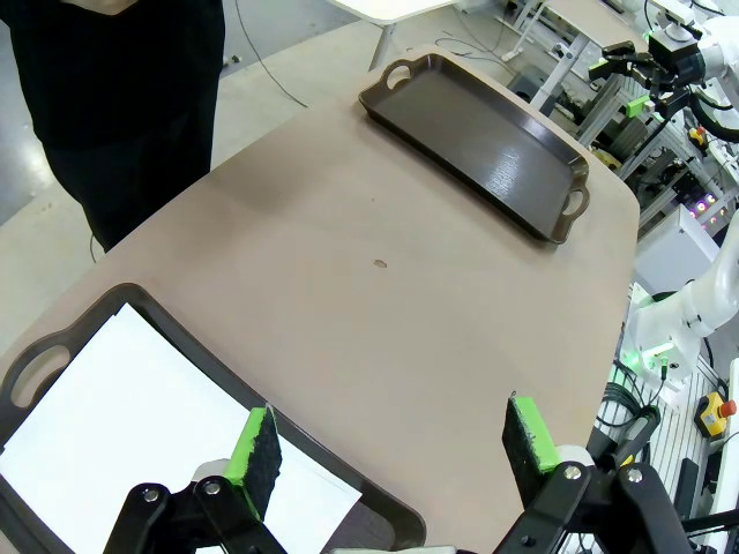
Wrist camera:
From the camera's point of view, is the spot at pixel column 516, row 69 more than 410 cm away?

Nope

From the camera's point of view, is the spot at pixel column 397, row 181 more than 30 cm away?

Yep

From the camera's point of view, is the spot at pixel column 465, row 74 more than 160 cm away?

Nope

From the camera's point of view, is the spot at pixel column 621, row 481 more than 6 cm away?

Yep

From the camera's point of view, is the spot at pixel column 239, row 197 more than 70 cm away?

Nope

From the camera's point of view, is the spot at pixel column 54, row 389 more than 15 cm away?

Yep

